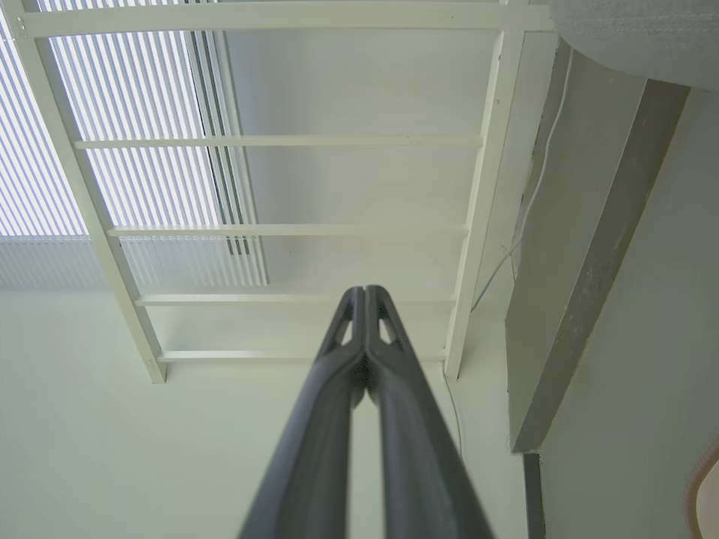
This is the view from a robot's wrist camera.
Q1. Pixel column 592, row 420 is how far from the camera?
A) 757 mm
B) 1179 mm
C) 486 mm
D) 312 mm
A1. A

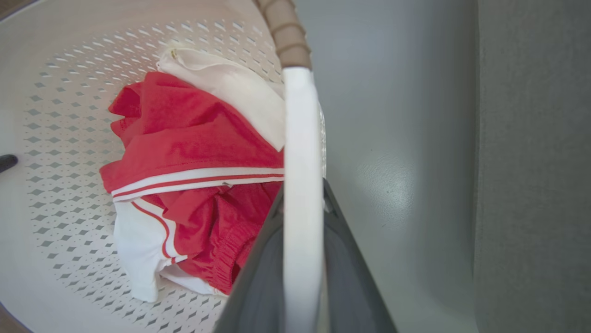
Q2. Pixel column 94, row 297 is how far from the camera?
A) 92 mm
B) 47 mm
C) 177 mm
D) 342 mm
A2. C

